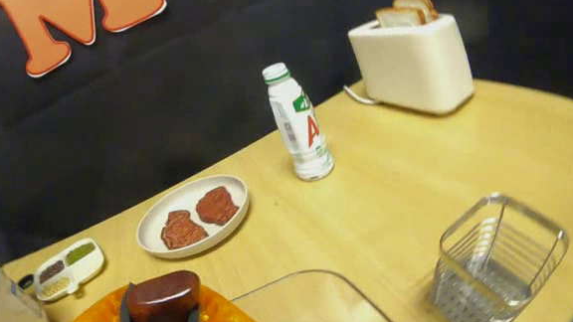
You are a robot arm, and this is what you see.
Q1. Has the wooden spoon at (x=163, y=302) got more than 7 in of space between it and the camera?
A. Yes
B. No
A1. B

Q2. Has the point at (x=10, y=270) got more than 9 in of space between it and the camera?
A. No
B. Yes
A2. B

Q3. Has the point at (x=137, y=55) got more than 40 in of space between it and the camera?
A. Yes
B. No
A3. B

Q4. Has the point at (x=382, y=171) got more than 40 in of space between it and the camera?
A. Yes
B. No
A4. B

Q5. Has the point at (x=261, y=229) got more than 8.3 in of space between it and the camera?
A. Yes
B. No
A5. A

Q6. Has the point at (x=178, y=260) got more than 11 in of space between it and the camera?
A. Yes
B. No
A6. A

